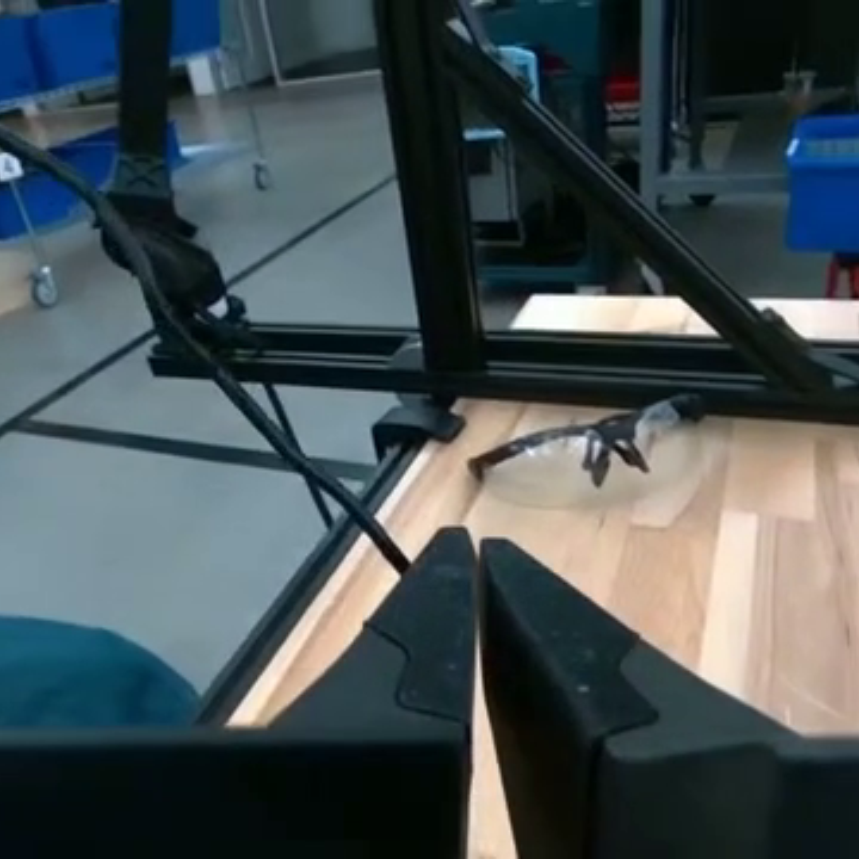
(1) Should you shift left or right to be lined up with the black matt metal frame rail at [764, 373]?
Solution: right
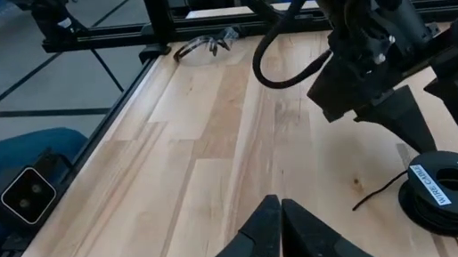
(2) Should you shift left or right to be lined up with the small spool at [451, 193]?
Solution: right
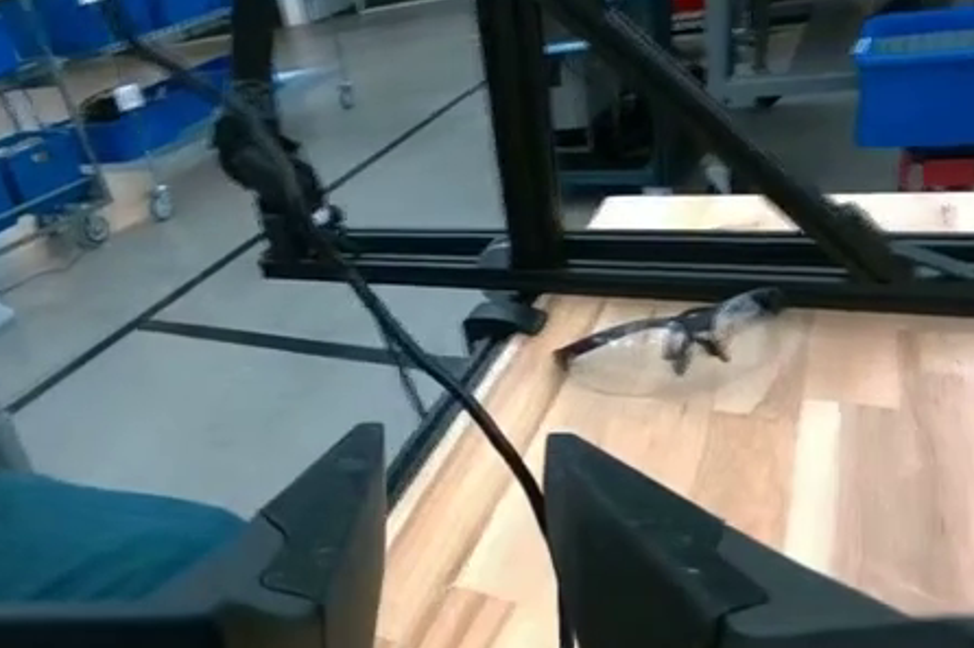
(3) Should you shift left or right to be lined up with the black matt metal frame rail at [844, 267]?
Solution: right
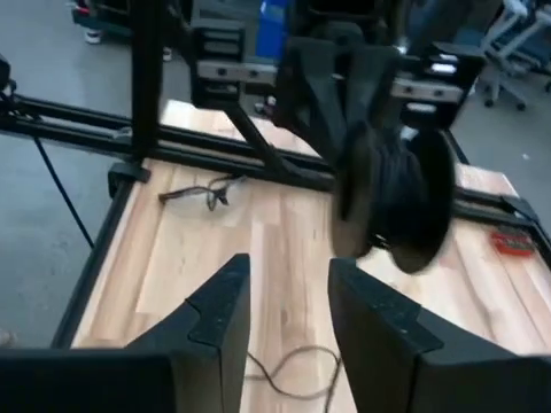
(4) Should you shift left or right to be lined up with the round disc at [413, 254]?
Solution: right
